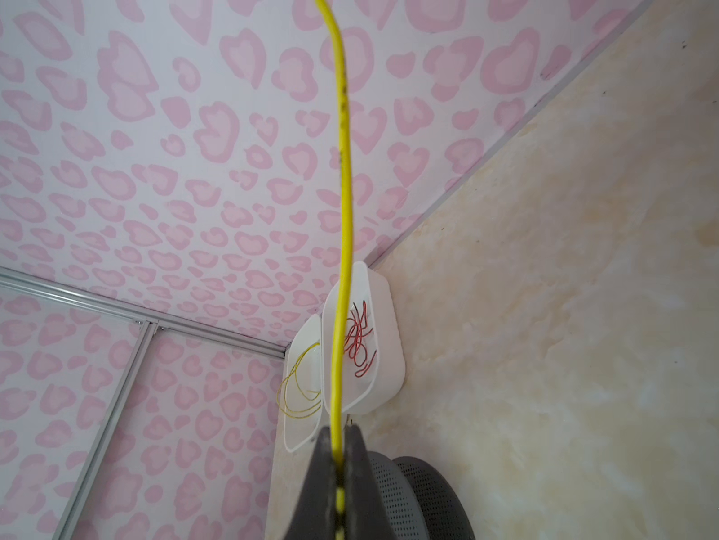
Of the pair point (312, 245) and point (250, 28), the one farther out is point (312, 245).
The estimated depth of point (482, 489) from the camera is 0.325 metres.
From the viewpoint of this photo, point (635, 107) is 0.328 metres away.
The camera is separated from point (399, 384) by 0.458 metres.
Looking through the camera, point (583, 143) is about 0.360 metres away.
